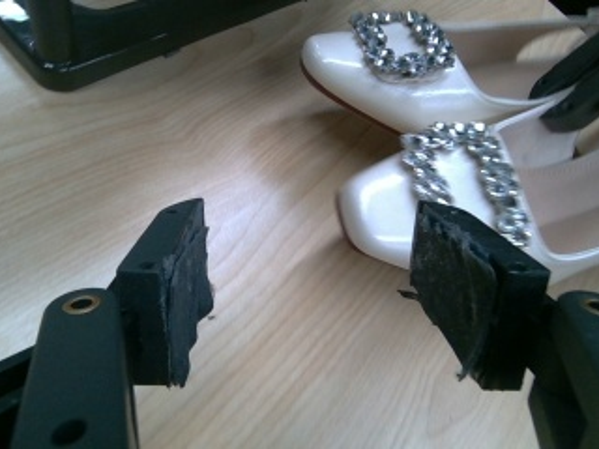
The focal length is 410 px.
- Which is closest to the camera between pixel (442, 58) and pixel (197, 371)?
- Pixel (197, 371).
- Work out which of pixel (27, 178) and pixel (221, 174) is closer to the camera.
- Pixel (27, 178).
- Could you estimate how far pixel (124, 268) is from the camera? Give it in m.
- ~0.070 metres.
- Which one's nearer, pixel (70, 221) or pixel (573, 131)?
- Pixel (70, 221).
